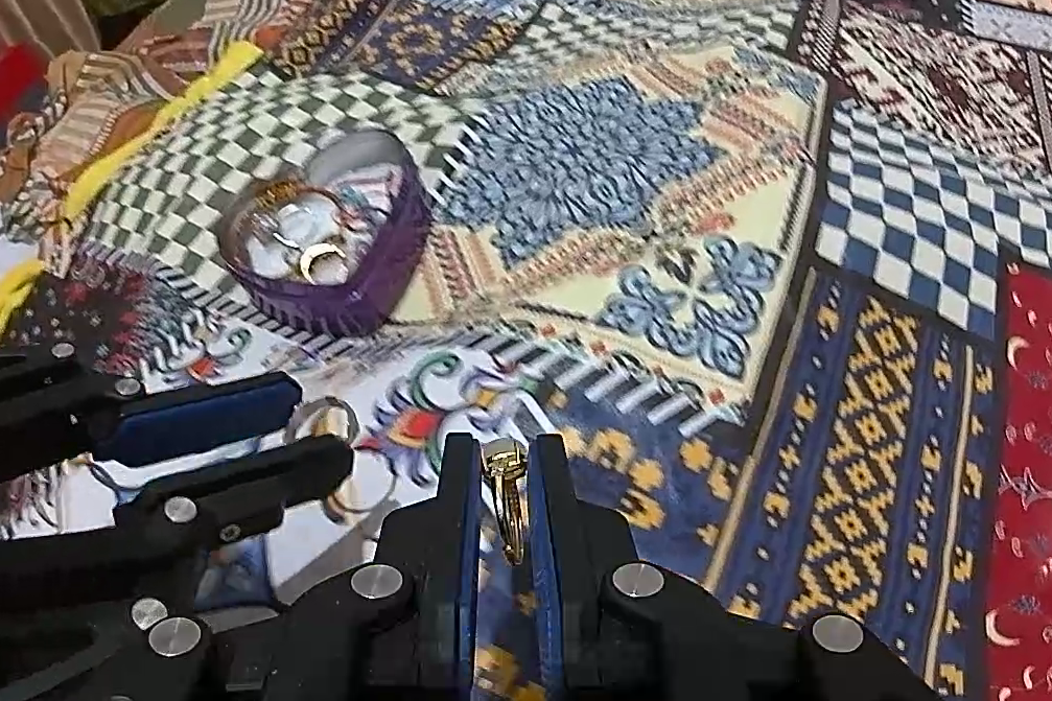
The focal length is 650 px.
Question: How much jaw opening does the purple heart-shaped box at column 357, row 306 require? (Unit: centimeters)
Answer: approximately 9.1 cm

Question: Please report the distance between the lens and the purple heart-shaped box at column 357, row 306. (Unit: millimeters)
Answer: approximately 261 mm

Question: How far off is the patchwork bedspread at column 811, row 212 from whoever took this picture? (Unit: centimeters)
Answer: approximately 21.8 cm

